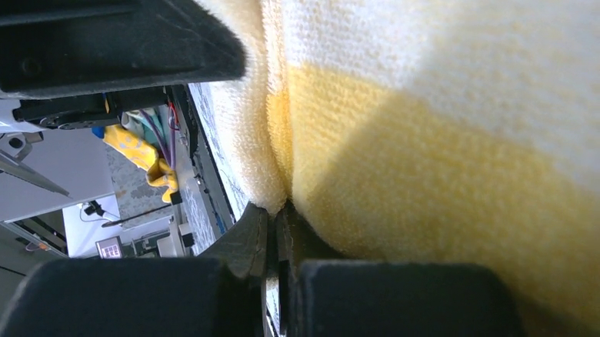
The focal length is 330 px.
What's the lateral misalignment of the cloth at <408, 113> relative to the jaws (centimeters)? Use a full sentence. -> The sideways correction needed to align the end effector with the cloth at <408, 113> is 2.8cm right.
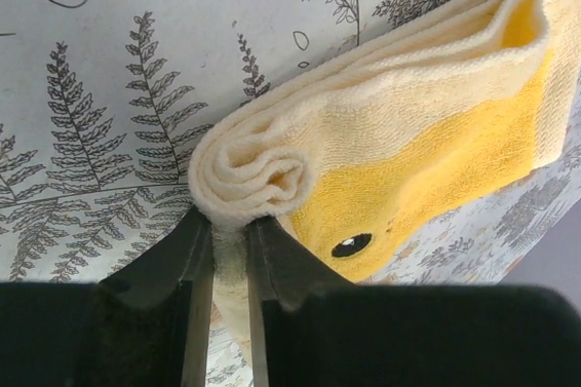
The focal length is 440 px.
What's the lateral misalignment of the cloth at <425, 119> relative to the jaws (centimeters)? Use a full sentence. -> The sideways correction needed to align the end effector with the cloth at <425, 119> is 6.8cm right.
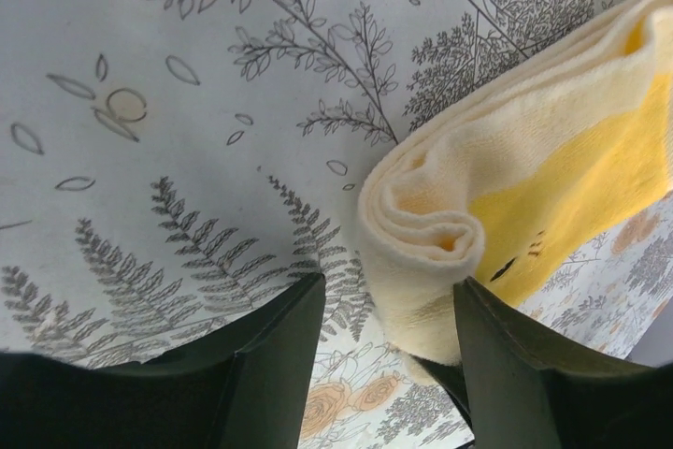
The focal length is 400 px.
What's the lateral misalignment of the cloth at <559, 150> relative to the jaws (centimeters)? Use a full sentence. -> The sideways correction needed to align the end effector with the cloth at <559, 150> is 6.8cm right.
